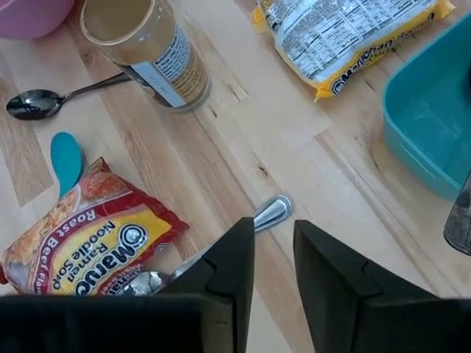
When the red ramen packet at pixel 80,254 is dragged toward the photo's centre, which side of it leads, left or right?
right
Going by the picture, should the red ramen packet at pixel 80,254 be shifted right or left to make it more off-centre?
left
